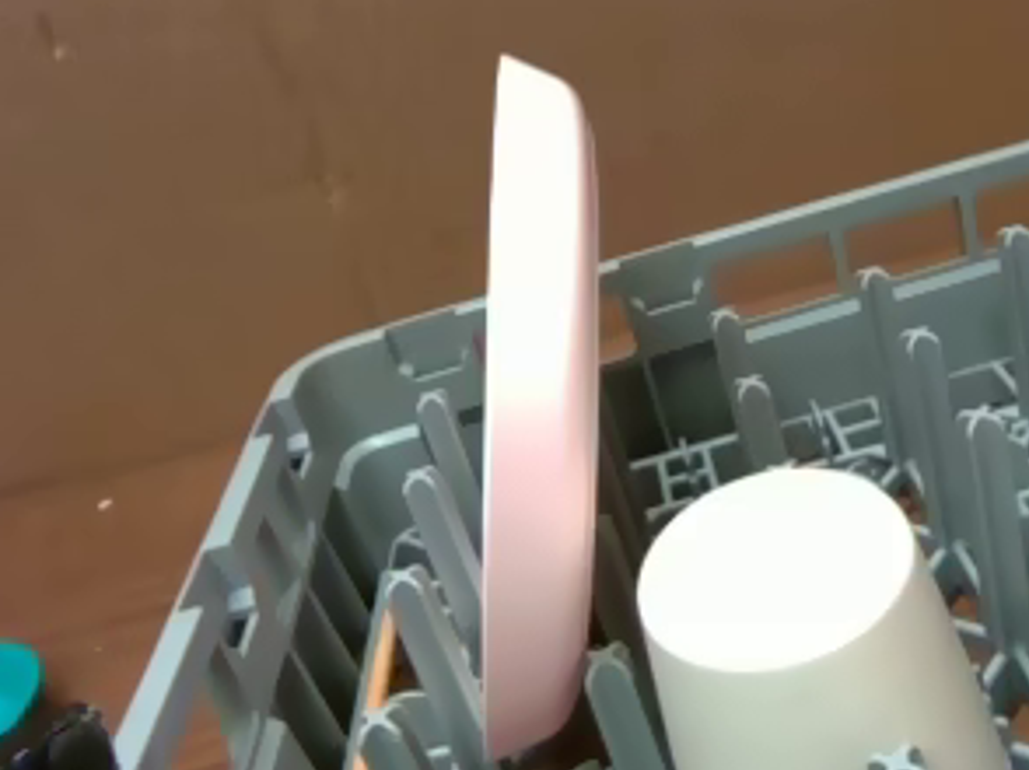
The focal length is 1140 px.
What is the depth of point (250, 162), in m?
0.584
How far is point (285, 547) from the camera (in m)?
0.370
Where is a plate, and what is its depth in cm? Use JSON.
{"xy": [540, 362], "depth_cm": 22.7}
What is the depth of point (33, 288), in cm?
60.8
